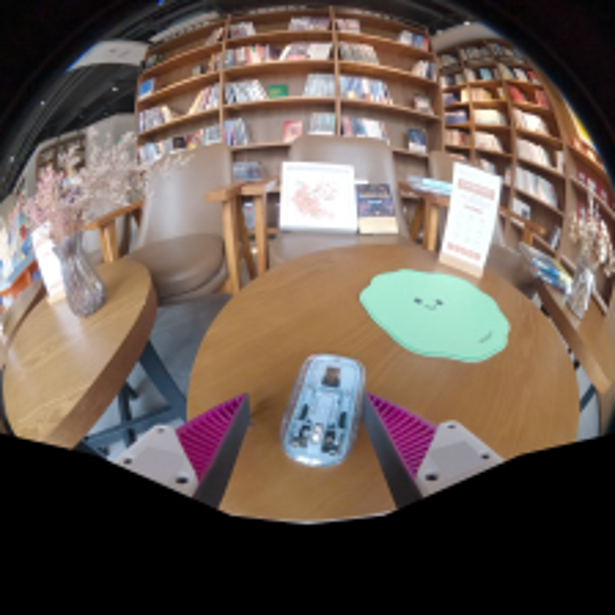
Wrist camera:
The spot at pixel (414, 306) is 0.0 cm above the table.
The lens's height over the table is 19.6 cm.
